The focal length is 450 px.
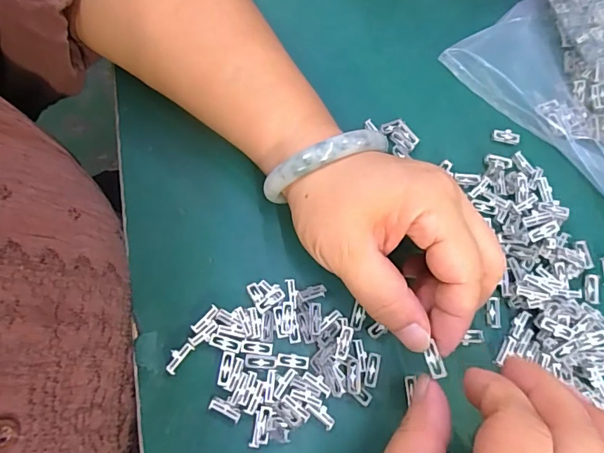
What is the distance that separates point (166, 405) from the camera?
9.20 inches

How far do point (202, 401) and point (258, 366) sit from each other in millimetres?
33

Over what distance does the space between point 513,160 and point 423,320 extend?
0.14 metres

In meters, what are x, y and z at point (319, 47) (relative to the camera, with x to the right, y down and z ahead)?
(0.012, -0.123, 0.297)

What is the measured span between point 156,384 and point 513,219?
220mm

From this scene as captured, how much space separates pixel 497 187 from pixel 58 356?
9.89 inches

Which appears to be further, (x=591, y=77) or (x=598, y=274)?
(x=591, y=77)

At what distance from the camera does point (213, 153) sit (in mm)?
265

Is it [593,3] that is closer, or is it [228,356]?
[228,356]

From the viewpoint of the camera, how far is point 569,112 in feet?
0.96

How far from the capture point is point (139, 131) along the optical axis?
10.61 inches

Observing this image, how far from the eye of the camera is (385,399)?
0.24 metres

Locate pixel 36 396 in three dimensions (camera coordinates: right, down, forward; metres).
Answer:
(-0.108, 0.068, 0.188)

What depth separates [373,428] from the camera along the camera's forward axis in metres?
0.23

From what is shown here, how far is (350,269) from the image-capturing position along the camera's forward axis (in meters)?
0.20

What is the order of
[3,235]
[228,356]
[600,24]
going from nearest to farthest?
1. [3,235]
2. [228,356]
3. [600,24]

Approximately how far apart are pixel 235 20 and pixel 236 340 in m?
0.17

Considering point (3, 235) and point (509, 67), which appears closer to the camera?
point (3, 235)

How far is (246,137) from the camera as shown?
0.23m

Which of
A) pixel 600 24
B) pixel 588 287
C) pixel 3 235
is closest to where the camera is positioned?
pixel 3 235

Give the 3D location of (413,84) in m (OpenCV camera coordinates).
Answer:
(0.075, -0.096, 0.295)

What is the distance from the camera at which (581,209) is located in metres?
0.28

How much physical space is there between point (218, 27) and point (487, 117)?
7.21 inches
